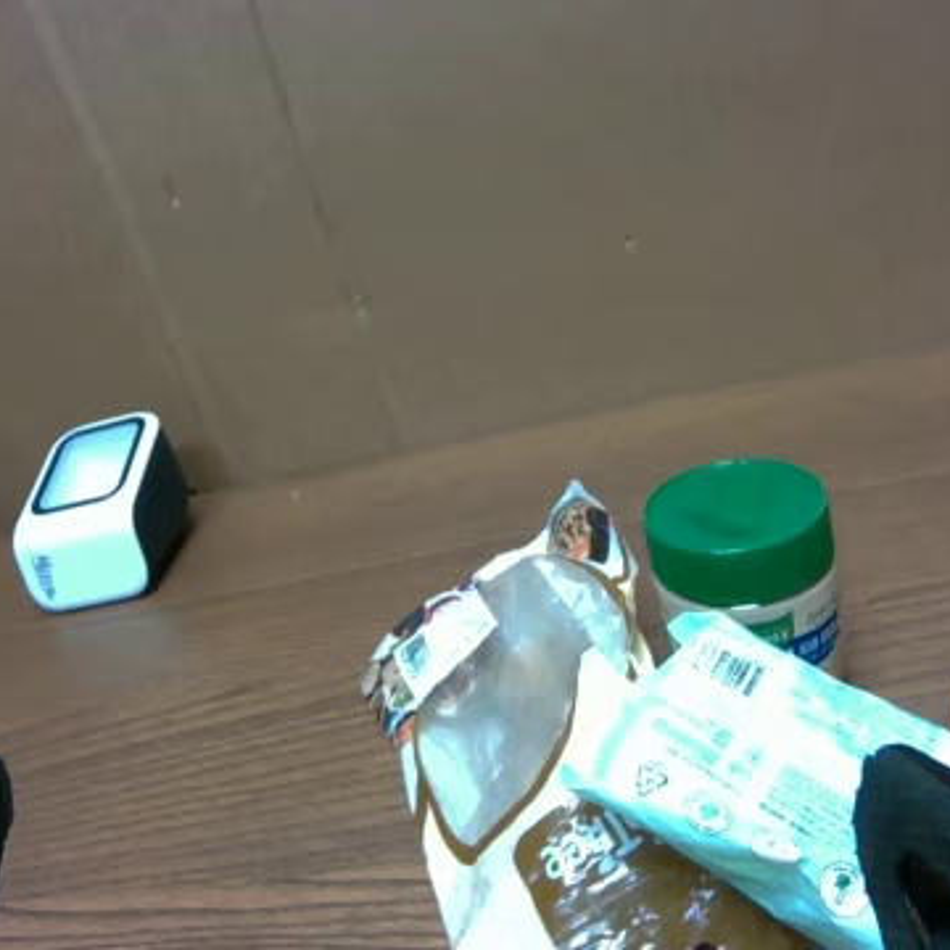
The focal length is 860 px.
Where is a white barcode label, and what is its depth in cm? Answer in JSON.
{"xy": [734, 671], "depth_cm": 26.5}
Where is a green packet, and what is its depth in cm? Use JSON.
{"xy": [734, 748], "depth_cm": 24.6}
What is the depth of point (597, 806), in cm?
25.6
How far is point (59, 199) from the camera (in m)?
0.612
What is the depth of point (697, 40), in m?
0.509
